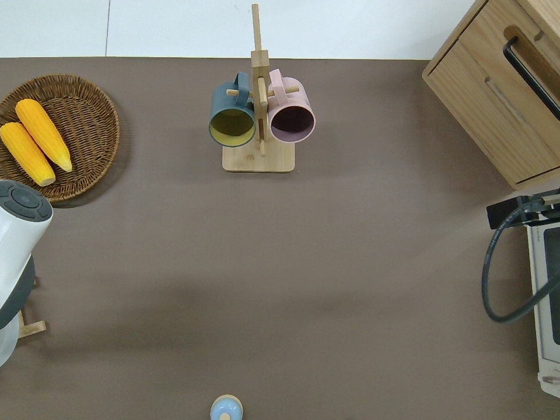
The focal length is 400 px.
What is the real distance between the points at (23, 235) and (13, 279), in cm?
4.9
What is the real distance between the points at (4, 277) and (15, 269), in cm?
1.5
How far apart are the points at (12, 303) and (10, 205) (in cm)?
10.7
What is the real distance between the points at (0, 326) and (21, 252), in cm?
8.2
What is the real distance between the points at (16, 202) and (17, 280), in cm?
8.8
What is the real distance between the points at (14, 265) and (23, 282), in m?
0.023
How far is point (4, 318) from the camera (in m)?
0.432
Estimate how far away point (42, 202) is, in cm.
48.8
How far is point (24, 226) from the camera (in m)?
0.454
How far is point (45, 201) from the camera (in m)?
0.495
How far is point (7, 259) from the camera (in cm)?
43.8
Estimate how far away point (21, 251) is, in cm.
45.4
